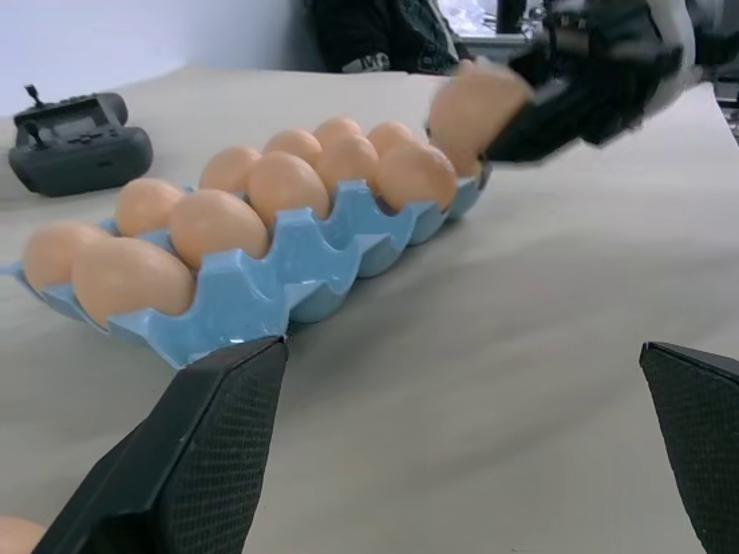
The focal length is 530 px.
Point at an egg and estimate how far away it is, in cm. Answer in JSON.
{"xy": [212, 221], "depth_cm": 23.0}
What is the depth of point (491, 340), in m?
0.257
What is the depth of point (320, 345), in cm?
26.5
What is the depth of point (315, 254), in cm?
24.2
